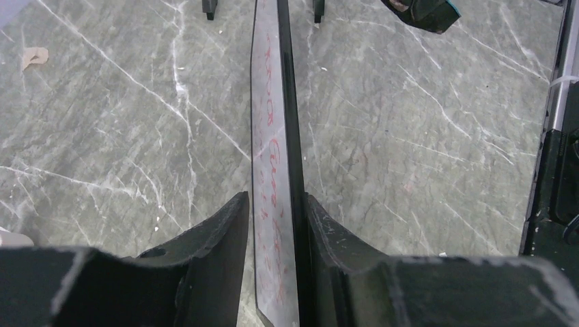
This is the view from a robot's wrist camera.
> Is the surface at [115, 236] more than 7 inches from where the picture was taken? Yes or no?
yes
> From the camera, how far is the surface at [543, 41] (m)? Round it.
0.41 metres
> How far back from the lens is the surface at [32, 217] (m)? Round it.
0.32 metres
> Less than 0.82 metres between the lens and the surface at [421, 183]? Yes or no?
yes
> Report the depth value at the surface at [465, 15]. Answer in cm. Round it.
43 centimetres
